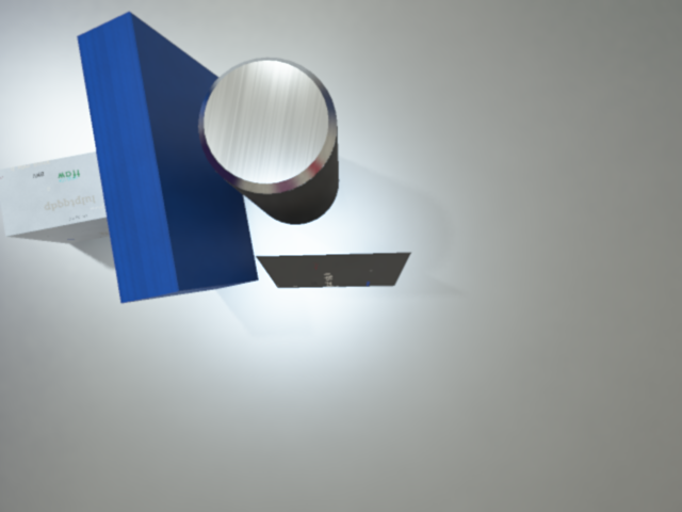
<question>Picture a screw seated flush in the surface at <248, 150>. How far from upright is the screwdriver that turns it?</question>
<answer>0 deg</answer>
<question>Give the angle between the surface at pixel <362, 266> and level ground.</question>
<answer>75 deg</answer>
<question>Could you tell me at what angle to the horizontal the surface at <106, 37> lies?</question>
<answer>17 deg</answer>
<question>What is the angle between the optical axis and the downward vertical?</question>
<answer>3 deg</answer>
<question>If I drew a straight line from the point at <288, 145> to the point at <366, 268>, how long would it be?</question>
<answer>10.1 centimetres</answer>
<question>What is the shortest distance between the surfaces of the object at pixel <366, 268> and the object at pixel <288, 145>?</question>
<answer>2.7 centimetres</answer>
